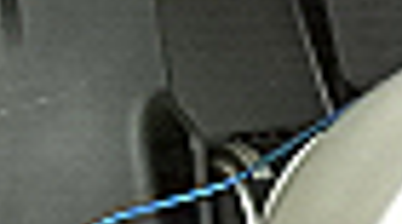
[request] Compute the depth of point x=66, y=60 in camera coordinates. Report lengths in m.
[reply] 0.434 meters
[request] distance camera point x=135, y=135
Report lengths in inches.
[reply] 17.3 inches
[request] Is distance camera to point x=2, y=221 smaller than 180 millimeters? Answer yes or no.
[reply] No
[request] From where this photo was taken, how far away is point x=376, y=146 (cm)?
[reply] 13.6 centimeters
